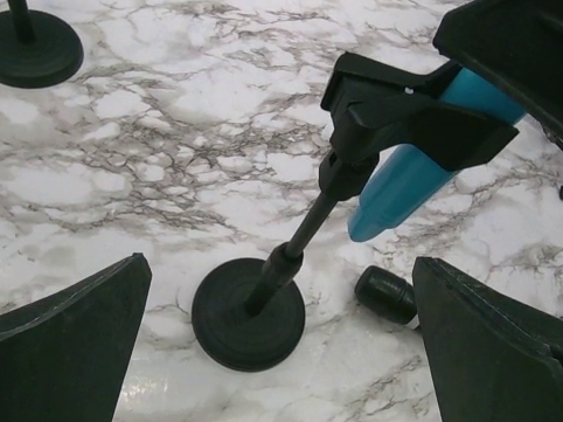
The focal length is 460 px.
Please tell me the depth of the point at (231, 156) as seen from the camera. No need to be exact. 533 mm
What depth does the camera see the point at (28, 198) at? No need to be exact. 450 mm
Camera-to-point at (398, 137) range? No need to be exact. 187 mm
depth from camera for the point at (500, 123)
No need to be exact. 181 mm
So how far away from us is the point at (160, 73) in this picture? No need to be exact. 565 mm
Please tell me the depth of the point at (516, 179) as seen from the camera. No need to be exact. 638 mm
Not the pixel distance, the real one: how far is the point at (516, 179) from the point at (160, 73)? No need to be exact. 506 mm
How far back from the lens is the point at (367, 337)? No need to be exact. 467 mm
